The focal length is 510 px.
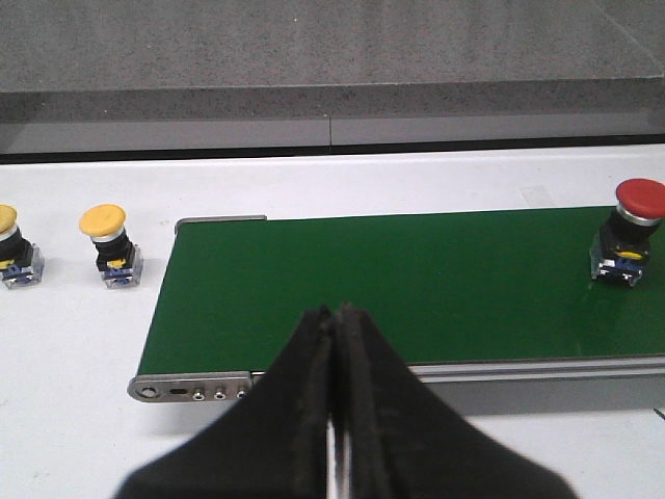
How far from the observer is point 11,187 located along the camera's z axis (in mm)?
596

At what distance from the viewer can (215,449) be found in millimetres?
65

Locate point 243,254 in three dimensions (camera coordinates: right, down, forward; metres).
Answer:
(-0.073, 0.023, 0.416)

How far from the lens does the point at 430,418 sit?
73 millimetres

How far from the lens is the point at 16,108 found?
582 millimetres

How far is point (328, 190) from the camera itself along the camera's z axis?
0.582m

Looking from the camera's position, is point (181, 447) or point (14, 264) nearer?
point (181, 447)

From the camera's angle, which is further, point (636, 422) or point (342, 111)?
point (342, 111)

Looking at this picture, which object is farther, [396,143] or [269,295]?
[396,143]

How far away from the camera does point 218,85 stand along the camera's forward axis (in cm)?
56.8

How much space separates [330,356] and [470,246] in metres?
0.334

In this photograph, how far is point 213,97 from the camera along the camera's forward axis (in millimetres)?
574

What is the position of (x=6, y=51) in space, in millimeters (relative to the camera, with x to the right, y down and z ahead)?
(-409, -219, 642)

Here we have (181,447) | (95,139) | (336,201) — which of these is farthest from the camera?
(95,139)

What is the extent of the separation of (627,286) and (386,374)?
0.362 meters

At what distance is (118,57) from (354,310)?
24.24 inches

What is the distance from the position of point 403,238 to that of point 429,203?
0.150 meters

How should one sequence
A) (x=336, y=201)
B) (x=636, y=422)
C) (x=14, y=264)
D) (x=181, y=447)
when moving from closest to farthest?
(x=181, y=447) → (x=636, y=422) → (x=14, y=264) → (x=336, y=201)

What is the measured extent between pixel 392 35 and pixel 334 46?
80 mm

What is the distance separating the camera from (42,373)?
417mm

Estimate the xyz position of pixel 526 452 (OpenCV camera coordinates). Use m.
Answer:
(0.137, 0.160, 0.364)

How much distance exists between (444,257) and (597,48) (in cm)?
39.4

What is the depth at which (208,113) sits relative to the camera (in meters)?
0.590
